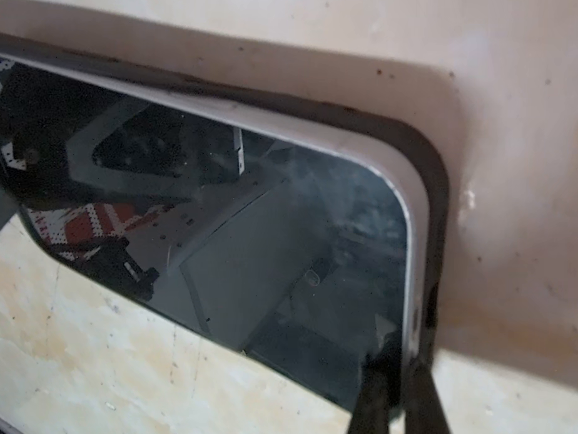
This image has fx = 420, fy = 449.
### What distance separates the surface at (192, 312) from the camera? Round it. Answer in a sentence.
The distance from the camera to the surface at (192, 312) is 14 centimetres.

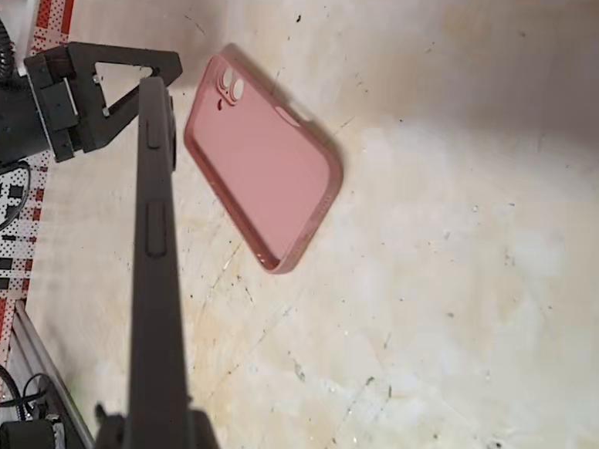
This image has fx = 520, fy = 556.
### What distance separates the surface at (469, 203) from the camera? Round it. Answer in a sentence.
The distance from the camera to the surface at (469, 203) is 23 centimetres.

